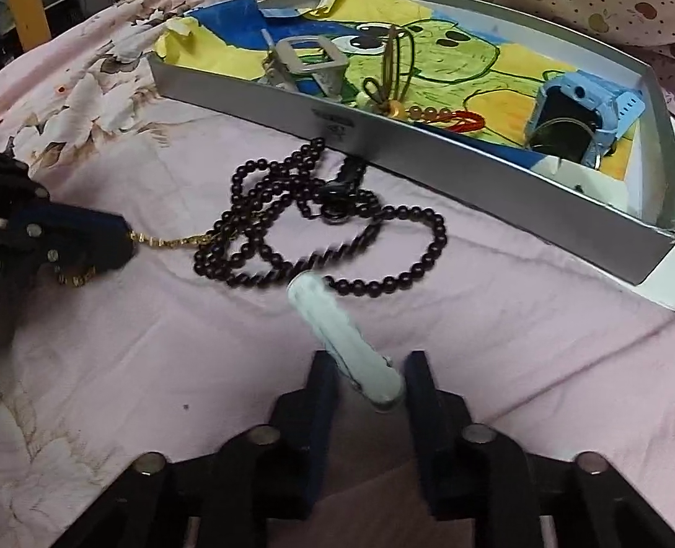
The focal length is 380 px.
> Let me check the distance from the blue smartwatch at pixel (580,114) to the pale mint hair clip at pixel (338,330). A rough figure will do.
About 141 mm
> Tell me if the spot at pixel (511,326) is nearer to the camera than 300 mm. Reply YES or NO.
YES
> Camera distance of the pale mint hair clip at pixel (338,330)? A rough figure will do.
About 126 mm
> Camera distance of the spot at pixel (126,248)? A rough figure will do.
About 149 mm
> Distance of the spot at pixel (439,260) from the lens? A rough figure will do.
About 144 mm
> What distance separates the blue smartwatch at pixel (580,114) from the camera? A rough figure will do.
About 134 mm
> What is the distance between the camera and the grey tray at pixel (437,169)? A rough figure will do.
About 157 mm
